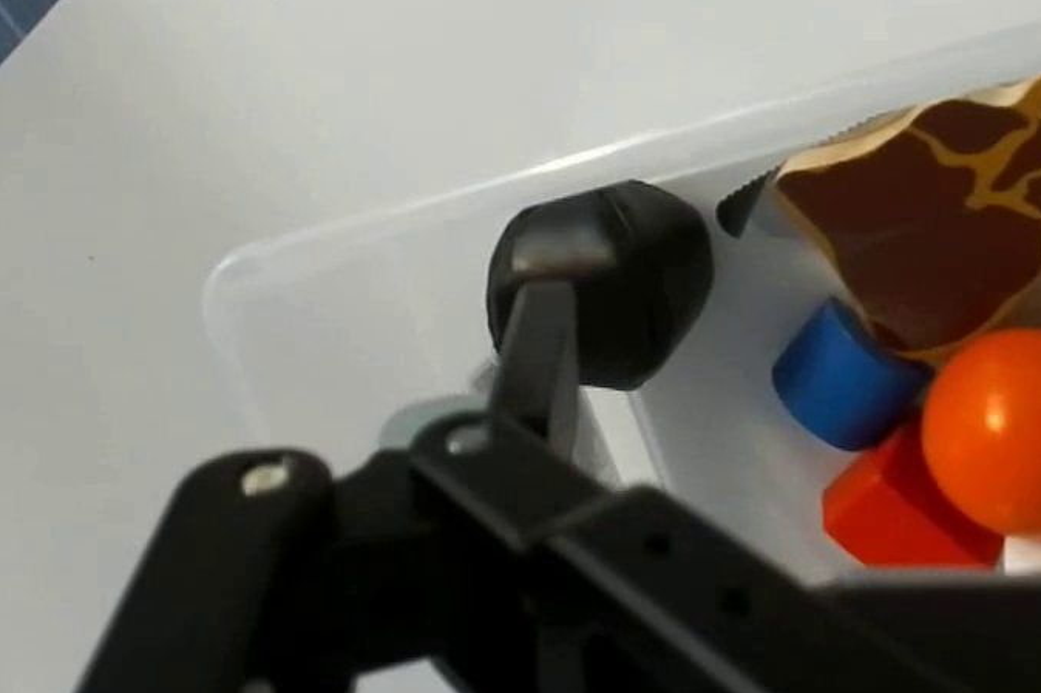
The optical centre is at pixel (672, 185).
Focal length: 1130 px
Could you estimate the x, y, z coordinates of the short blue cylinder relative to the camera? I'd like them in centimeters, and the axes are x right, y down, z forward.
(4.5, 5.1, 30.2)
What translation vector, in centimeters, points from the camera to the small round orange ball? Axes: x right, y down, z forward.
(8.3, 5.7, 26.2)
